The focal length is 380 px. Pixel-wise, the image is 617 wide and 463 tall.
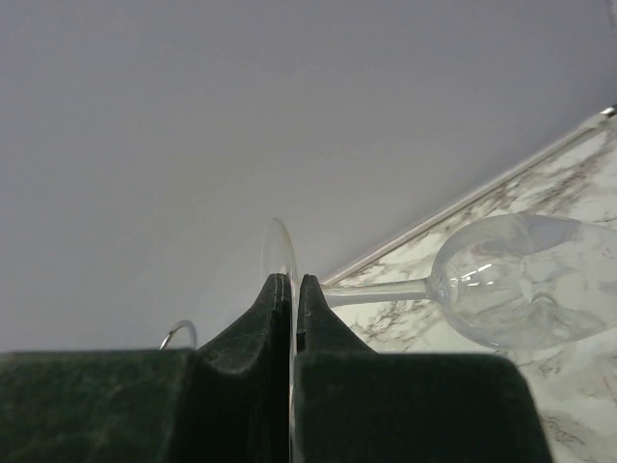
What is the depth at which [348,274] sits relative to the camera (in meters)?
0.636

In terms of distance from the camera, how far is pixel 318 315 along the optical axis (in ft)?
0.321

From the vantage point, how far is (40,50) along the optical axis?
13.62 inches

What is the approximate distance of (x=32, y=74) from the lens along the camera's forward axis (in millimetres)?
361

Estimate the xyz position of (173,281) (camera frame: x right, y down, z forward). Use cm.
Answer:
(-23.2, 7.9, 63.2)

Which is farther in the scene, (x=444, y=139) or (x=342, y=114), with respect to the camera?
(x=444, y=139)

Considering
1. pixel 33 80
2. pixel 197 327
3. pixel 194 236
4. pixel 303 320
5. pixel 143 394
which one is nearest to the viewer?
pixel 143 394

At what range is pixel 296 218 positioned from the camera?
0.553 metres

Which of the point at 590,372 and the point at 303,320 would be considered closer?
the point at 303,320

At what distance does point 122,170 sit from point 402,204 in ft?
1.237

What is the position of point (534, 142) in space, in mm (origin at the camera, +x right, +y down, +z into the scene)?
(293, -121, 492)

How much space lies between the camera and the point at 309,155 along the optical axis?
471 mm

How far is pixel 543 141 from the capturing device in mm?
491

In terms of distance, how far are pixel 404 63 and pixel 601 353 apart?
0.345 metres

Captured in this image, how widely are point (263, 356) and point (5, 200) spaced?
1.779 feet

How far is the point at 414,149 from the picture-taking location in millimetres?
482

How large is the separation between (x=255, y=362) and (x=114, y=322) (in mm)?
759
